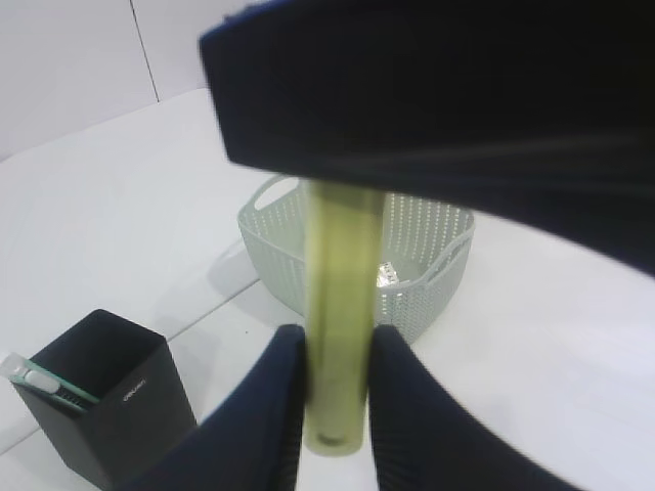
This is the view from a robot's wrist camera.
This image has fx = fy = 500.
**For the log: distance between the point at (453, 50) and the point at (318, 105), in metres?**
approx. 0.023 metres

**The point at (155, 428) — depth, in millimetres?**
approx. 356 millimetres

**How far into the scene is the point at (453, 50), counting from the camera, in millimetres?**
approx. 66 millimetres

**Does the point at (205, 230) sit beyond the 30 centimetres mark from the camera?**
yes

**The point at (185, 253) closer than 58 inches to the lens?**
yes

